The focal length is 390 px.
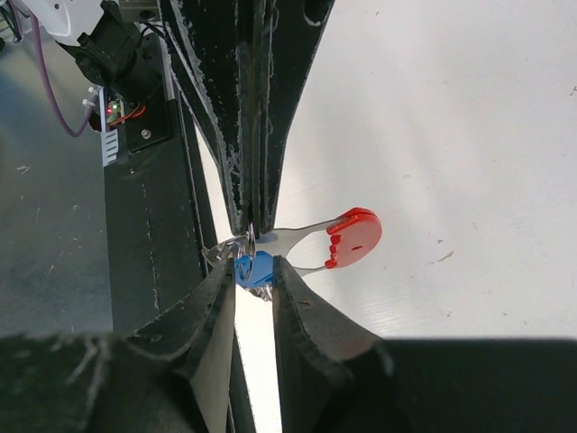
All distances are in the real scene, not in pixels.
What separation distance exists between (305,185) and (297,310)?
371 millimetres

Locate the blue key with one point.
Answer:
(254, 267)

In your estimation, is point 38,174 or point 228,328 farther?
point 38,174

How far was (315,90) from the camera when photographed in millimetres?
495

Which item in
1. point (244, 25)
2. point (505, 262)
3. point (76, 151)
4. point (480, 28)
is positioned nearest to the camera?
point (244, 25)

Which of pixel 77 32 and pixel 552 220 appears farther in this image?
pixel 77 32

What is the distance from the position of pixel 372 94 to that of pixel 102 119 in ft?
1.294

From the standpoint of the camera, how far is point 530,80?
43.3cm

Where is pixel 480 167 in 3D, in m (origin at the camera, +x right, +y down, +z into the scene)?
(0.197, -0.051, 0.417)

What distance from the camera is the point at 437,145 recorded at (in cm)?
43.5

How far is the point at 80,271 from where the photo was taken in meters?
0.503

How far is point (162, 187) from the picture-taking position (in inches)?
20.00

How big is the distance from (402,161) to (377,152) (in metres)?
0.030

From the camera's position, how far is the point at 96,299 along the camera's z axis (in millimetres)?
483

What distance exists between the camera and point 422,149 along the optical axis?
438 millimetres

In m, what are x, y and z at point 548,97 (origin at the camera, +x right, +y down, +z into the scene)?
(0.267, -0.122, 0.422)

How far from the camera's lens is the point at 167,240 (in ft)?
1.582

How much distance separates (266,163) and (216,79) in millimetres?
32
